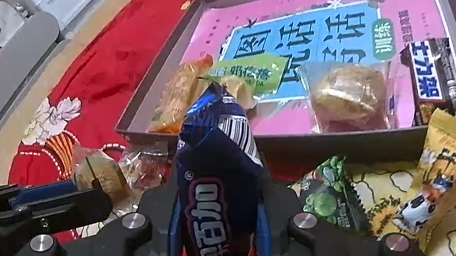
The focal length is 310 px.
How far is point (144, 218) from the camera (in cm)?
7.9
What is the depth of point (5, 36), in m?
1.246
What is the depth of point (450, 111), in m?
0.140
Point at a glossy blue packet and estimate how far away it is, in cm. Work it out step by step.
Position in the image: (219, 169)
Endpoints: (179, 197), (262, 189)
Span in the image = √((262 − 179)² + (197 − 189)²) = 83 px
Real span ≈ 2.5 cm
Distance from the camera = focal length × real span / span in the image = 310 × 2.5 / 83 = 9.3 cm
